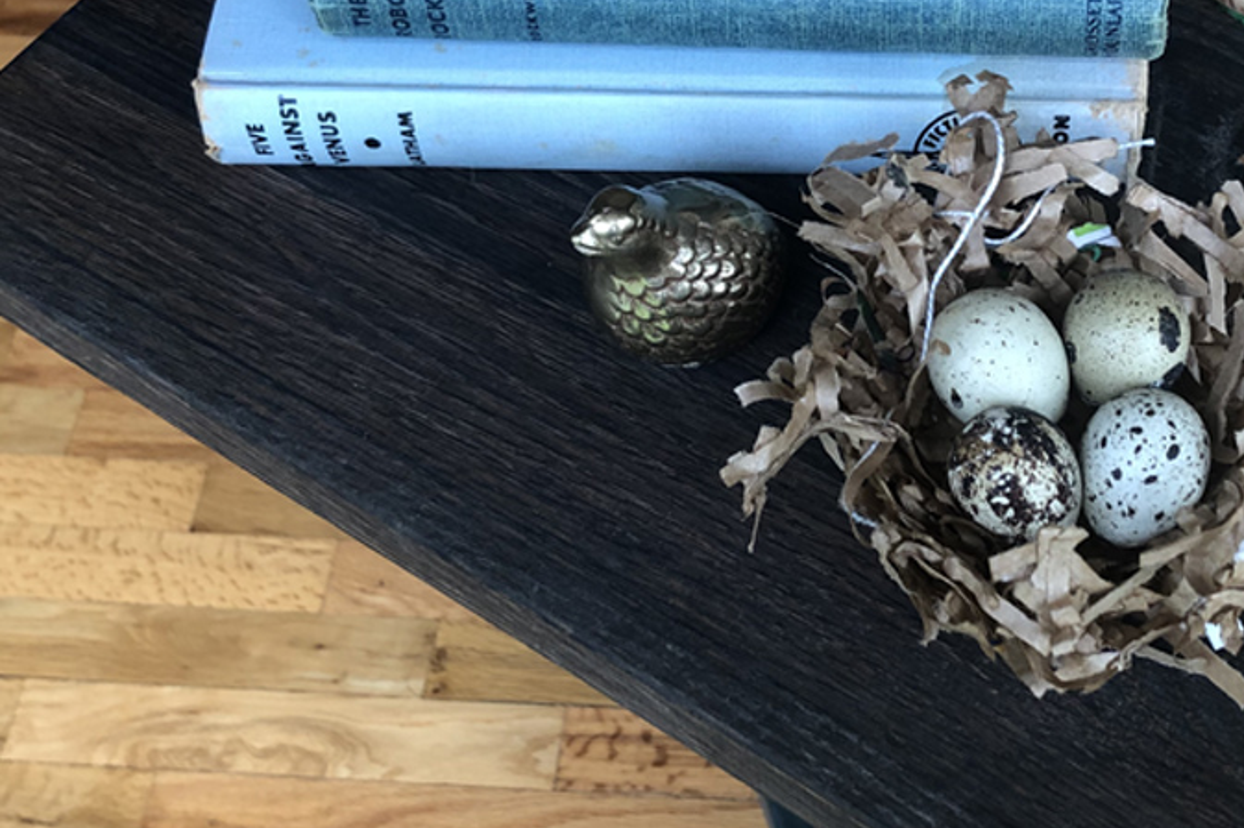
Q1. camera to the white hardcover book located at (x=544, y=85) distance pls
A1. Maybe 63.3 centimetres.

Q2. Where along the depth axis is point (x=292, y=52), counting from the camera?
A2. Roughly 63.2 centimetres.

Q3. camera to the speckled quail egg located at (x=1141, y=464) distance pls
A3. 55.2 centimetres.

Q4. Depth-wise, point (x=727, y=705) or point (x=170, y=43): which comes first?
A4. Looks like point (x=727, y=705).

